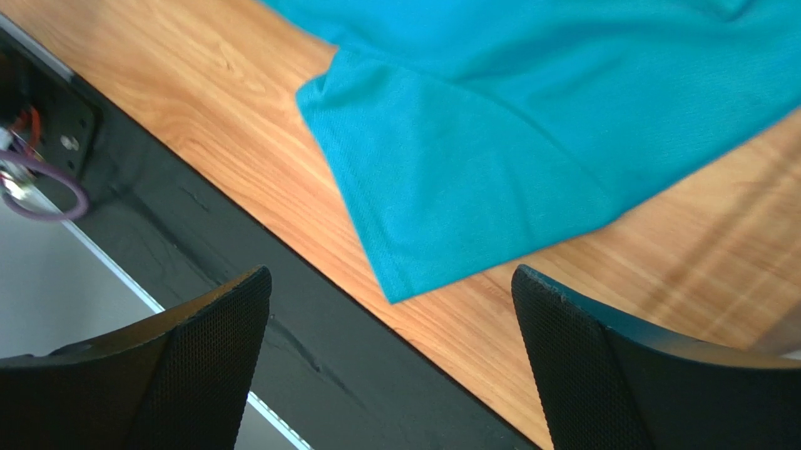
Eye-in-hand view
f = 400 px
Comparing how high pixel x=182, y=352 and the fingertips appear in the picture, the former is lower.
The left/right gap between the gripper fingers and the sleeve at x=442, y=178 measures 2.7 cm right.
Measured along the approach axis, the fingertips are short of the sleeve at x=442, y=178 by 8.8 cm.
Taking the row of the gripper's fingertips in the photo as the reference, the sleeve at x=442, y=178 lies above it.
